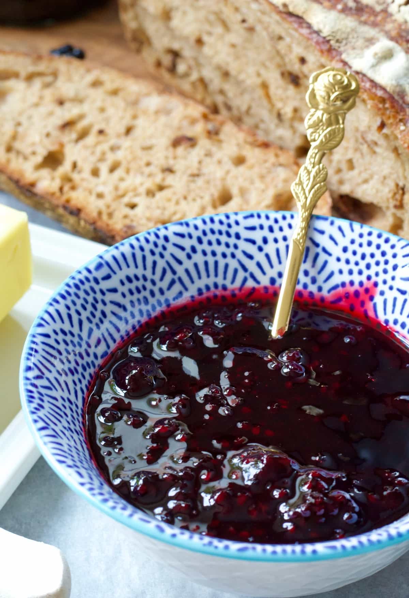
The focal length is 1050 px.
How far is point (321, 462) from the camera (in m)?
0.272
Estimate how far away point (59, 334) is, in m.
0.294
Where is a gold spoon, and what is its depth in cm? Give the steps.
Pixel: (314, 174)
Opposite edges: (276, 336), (338, 68)
Span in the image = √((338 − 276)² + (336 − 68)²) = 275 px
Real span ≈ 8.2 cm
Depth = focal length × real span / span in the image = 1050 × 8.2 / 275 = 31.3 cm
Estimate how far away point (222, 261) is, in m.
0.330
